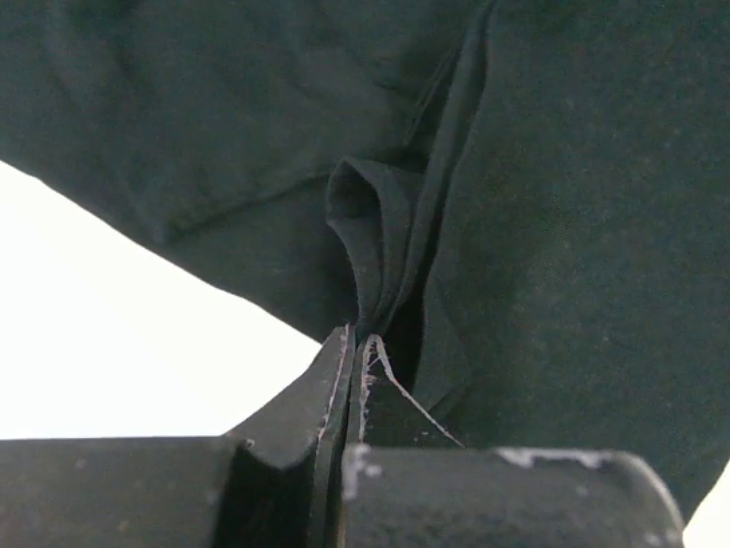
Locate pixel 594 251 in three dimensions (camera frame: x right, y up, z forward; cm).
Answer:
(9.6, 1.0, 21.8)

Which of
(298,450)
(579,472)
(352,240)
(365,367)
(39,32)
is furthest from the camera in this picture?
(39,32)

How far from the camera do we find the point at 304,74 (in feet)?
0.72

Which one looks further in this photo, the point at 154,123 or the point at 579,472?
the point at 154,123

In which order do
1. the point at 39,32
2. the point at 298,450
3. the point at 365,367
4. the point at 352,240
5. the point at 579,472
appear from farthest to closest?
the point at 39,32
the point at 352,240
the point at 365,367
the point at 298,450
the point at 579,472

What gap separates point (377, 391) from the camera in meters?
0.10

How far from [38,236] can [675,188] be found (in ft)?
0.91

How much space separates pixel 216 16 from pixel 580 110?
154 millimetres

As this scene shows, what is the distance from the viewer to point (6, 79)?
21.6 centimetres

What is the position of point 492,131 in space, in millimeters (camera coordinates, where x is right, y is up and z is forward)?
(50, 56, 208)

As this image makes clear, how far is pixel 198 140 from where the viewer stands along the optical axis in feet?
0.71

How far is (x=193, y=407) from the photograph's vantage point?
23.5 centimetres

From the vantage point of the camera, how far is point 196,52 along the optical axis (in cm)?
21.8

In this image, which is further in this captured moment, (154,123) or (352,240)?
(154,123)

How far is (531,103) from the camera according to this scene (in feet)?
0.69

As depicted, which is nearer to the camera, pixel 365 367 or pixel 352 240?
pixel 365 367

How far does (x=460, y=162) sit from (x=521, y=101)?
3.7 centimetres

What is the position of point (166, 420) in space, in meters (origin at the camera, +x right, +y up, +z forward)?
(-0.089, -0.065, 0.235)

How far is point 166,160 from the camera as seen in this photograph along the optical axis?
216mm

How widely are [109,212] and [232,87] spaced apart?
7.3 centimetres

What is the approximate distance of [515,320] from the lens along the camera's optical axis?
0.21m

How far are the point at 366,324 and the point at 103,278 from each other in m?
0.13

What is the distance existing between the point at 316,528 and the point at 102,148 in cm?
20.2
